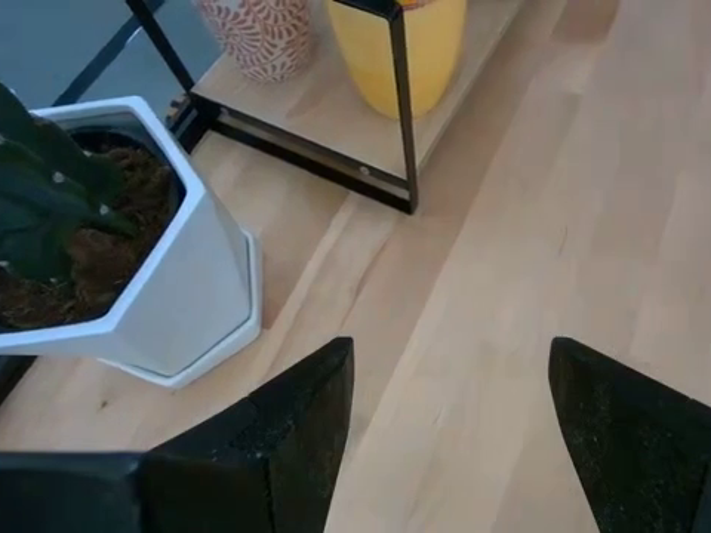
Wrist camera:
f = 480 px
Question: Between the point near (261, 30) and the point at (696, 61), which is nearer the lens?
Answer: I'd say the point near (261, 30).

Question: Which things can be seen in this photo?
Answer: Potted green plant, black-framed wooden shelf, yellow container, patterned container, wooden surface, black gripper fingers

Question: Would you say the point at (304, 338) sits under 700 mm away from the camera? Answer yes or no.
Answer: yes

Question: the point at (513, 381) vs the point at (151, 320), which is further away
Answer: It's the point at (513, 381).

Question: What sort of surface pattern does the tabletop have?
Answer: Light wood grain

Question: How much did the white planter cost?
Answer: The photo can't tell me what the planter cost.

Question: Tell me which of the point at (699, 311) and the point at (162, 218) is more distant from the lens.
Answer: That would be the point at (699, 311).

